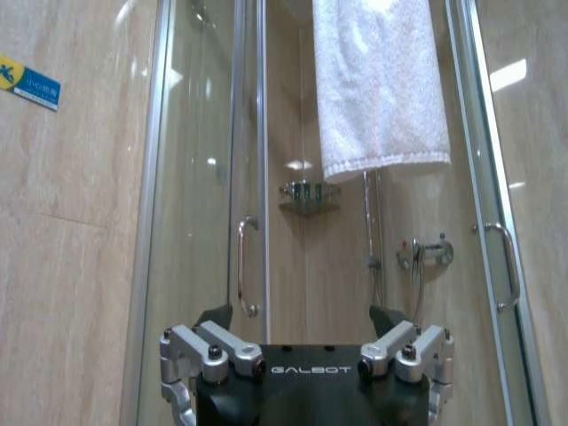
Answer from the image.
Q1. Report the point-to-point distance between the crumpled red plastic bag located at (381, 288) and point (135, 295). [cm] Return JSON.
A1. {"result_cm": null}

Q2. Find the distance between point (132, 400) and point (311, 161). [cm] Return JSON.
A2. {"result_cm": 110.0}

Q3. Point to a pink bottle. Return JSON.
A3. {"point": null}

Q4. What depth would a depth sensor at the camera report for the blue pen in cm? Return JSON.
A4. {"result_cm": null}

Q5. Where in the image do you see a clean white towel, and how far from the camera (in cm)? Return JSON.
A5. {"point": [376, 80], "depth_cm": 48.7}

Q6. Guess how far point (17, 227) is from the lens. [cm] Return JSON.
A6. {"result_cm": 63.3}

